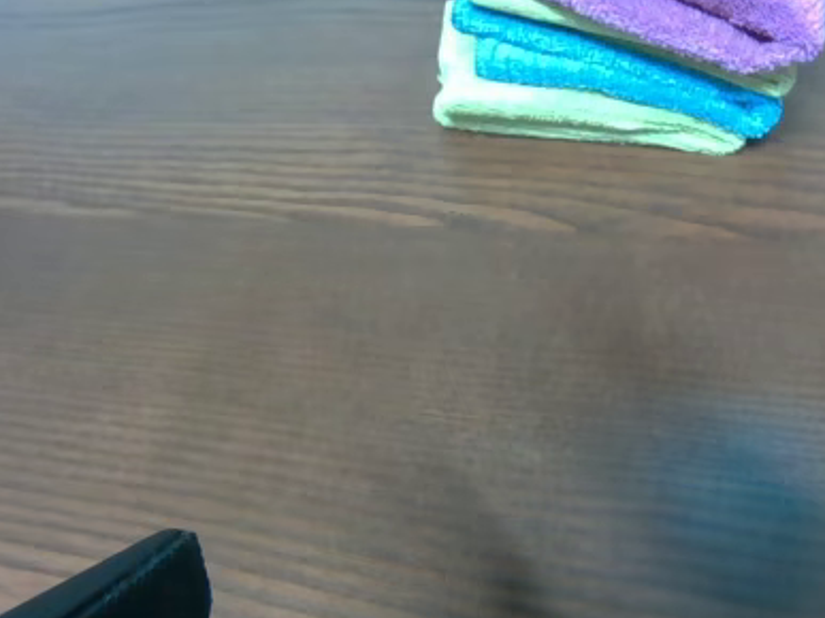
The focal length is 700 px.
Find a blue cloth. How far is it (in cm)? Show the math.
Position in the image: (534, 54)
Edge pixels: (456, 29), (766, 133)
Span in pixels = sqrt((766 - 456)**2 + (133 - 29)**2) = 327 px
True span ~ 15.3 cm
Depth = focal length * true span / span in pixels = 700 * 15.3 / 327 = 32.8 cm
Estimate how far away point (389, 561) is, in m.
0.221
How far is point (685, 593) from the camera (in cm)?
20.7
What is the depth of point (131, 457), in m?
0.255
